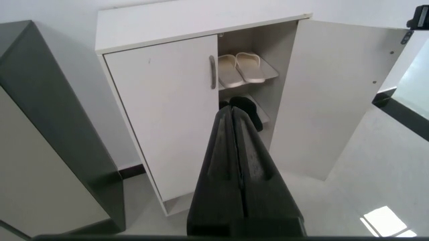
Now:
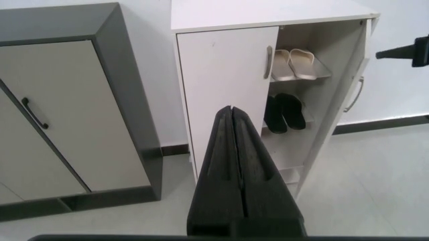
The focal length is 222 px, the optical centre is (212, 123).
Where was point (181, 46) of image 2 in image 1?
[112, 67]
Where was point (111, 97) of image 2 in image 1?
[37, 134]
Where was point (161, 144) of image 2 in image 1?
[118, 168]
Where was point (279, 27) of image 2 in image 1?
[218, 35]
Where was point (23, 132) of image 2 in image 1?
out of view
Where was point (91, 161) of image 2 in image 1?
[28, 207]
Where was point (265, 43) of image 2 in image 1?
[205, 53]
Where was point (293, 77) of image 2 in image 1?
[242, 82]
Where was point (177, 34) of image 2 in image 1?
[104, 55]
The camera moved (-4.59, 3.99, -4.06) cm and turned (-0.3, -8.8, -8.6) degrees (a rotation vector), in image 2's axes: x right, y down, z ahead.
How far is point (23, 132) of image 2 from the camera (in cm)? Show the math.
Same point in image 1: out of view, so can't triangulate
Depth ≈ 68.9 cm
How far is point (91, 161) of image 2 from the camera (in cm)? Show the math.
Same point in image 1: (28, 207)
Lens distortion: small
With the camera's turn undone = (28, 207) rotated by (0.3, 8.8, 8.6) degrees = (71, 174)
Disparity in x = 71 - 91 = -20 px
Pixels from centre = 71 - 212 = -141 px
Depth = (focal length × move right - pixels from centre × move ahead) / disparity = (222 × (-4.59) - (-141) × (-4.06)) / (-20) = (-1018.98 - 572.46) / (-20) = -1591.44 / (-20) = 79.6 cm
